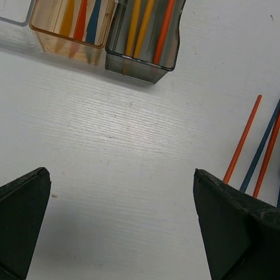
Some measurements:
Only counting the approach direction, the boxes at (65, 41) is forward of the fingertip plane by 183 mm.
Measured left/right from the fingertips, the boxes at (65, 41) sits 66 mm left.
